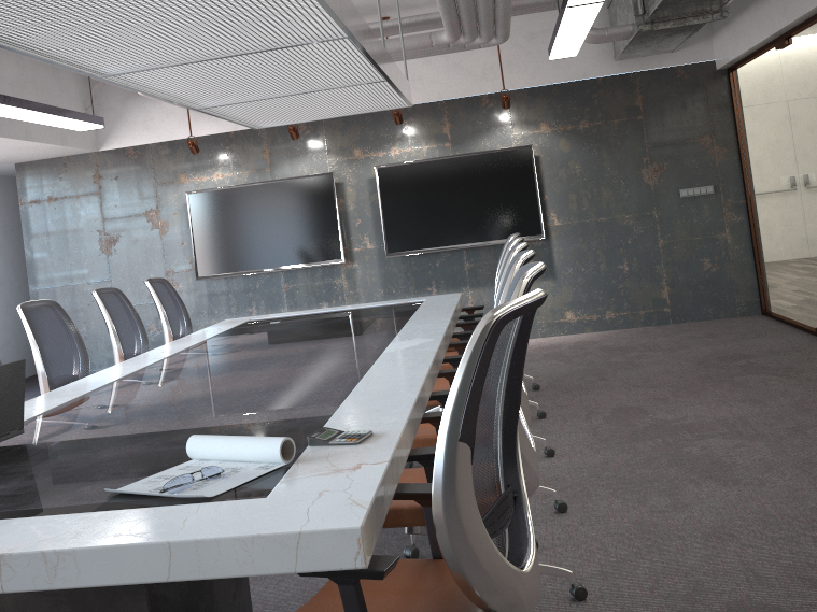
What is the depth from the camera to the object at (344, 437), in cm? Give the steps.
Edges: (308, 436), (371, 436)
True size parallel to the image plane ≈ 18.2 cm
Size in pixels = 371 - 308 = 63 px
Focal length ≈ 950 px
Depth = focal length * true size / size in pixels = 950 * 18.2 / 63 = 274.4 cm
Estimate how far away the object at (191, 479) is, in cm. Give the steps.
Edges: (159, 490), (222, 469)
True size parallel to the image plane ≈ 17.2 cm
Size in pixels = sqrt((222 - 159)^2 + (490 - 469)^2) = 66 px
Depth = focal length * true size / size in pixels = 950 * 17.2 / 66 = 247.6 cm
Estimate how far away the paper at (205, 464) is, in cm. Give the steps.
Edges: (107, 491), (295, 446)
True size parallel to the image plane ≈ 51.6 cm
Size in pixels = sqrt((295 - 107)^2 + (491 - 446)^2) = 193 px
Depth = focal length * true size / size in pixels = 950 * 51.6 / 193 = 254.0 cm
